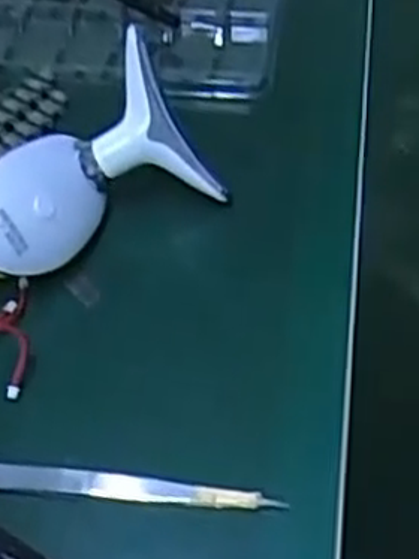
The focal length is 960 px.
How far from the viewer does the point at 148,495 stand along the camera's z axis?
351 millimetres

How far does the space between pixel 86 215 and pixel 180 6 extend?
191mm

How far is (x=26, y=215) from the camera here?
0.406 metres

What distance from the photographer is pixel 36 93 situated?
51.4 centimetres

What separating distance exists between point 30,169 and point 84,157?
32 millimetres

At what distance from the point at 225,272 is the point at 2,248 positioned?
112mm

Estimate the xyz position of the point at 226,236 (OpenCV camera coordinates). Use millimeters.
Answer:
(9, -21, 472)

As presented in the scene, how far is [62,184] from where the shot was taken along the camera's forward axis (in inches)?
16.90

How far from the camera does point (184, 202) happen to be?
46.1 cm

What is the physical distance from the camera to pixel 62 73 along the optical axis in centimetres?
52.9

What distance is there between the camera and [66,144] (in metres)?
0.441

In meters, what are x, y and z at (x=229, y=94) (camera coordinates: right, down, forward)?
(0.011, -0.098, 0.518)

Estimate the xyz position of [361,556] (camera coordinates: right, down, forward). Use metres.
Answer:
(0.183, 0.335, 1.139)

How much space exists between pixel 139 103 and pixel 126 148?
0.021 metres

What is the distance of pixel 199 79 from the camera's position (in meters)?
0.523

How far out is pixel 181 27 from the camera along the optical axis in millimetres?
564

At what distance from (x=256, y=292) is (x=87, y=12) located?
20.7 cm
